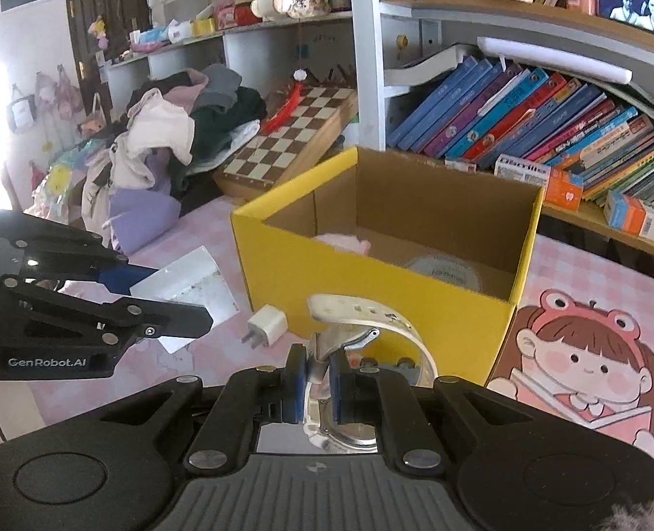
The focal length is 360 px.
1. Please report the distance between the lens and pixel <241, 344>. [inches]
13.5 inches.
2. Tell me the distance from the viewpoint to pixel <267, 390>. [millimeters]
94 millimeters.
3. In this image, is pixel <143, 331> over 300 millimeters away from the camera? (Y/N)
N.
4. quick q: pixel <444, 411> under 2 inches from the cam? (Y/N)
N.
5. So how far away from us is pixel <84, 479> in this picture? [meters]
0.043 meters.
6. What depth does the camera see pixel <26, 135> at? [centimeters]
167.5 centimeters.
